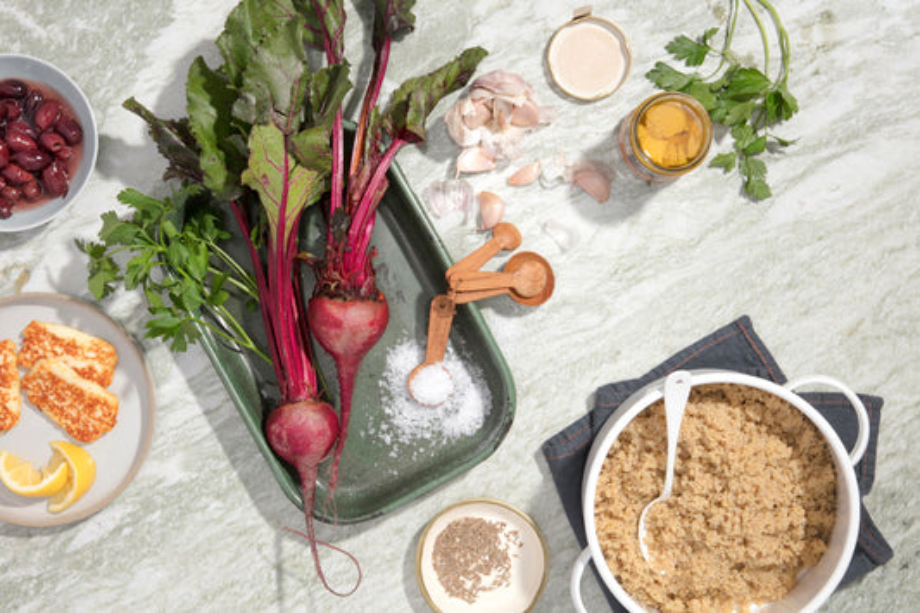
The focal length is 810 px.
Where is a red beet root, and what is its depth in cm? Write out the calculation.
Position in the image: (346, 347)
Edges: (332, 489), (349, 301)
Size in pixels = √((349 − 332)² + (489 − 301)²) = 189 px
Physical size ≈ 14.5 cm
Depth = focal length × physical size / size in pixels = 810 × 14.5 / 189 = 62.1 cm
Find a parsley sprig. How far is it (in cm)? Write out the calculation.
Position in the image: (173, 266)
Edges: (109, 211), (268, 358)
Size in pixels = √((268 − 109)² + (358 − 211)²) = 217 px
Physical size ≈ 16.5 cm
Depth = focal length × physical size / size in pixels = 810 × 16.5 / 217 = 61.6 cm
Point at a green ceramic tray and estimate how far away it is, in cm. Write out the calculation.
Position in the image: (409, 320)
Edges: (351, 520), (403, 175)
Size in pixels = √((403 − 351)² + (520 − 175)²) = 349 px
Physical size ≈ 28.8 cm
Depth = focal length × physical size / size in pixels = 810 × 28.8 / 349 = 66.8 cm
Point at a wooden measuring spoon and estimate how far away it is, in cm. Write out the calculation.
Position in the image: (432, 366)
Edges: (427, 404), (442, 294)
Size in pixels = √((442 − 427)² + (404 − 294)²) = 111 px
Physical size ≈ 9.0 cm
Depth = focal length × physical size / size in pixels = 810 × 9.0 / 111 = 65.7 cm
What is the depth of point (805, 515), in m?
0.596
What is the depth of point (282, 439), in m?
0.626
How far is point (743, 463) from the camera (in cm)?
59.0
